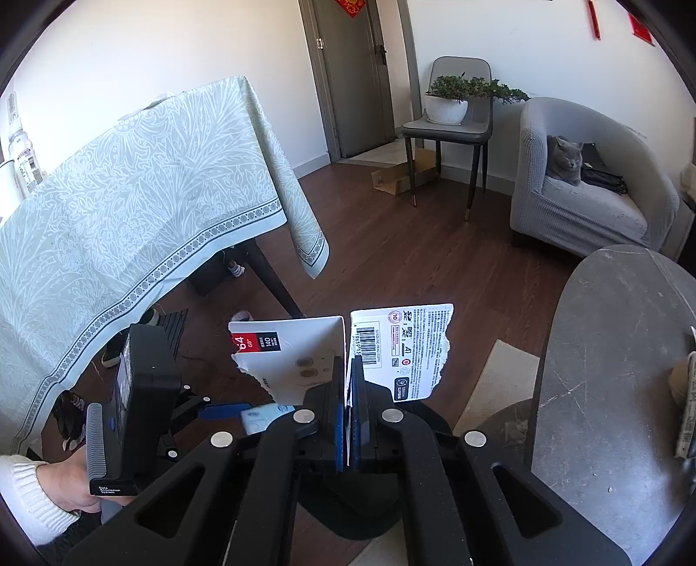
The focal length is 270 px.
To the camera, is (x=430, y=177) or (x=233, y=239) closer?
(x=233, y=239)

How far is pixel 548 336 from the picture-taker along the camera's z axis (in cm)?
13.7

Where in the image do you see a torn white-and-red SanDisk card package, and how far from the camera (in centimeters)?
[400,343], 12.7 centimeters

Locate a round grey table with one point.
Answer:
(609, 348)

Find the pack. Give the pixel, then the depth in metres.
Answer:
[260,418], 0.225 metres

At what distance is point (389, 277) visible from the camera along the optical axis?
0.965 m

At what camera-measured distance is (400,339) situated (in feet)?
0.415

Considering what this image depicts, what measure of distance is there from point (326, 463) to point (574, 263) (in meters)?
1.290

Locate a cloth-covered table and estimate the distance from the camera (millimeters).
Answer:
(130, 209), 272 millimeters

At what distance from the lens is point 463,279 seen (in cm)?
89.8

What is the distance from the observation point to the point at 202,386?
73.2 cm

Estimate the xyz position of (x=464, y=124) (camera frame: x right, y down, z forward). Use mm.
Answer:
(579, -833, 1029)

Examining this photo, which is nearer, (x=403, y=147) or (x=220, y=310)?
(x=220, y=310)

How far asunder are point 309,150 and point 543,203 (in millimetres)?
1759

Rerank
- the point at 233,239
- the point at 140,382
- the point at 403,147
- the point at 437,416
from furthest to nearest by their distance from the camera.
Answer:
1. the point at 403,147
2. the point at 233,239
3. the point at 437,416
4. the point at 140,382

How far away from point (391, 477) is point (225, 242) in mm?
584

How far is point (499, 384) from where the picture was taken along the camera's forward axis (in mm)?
598

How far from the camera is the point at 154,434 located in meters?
0.102

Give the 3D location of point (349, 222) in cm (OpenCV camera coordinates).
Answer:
(0.9, -35.4, 130.0)

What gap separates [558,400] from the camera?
0.105 meters

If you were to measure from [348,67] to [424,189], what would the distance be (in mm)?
1393
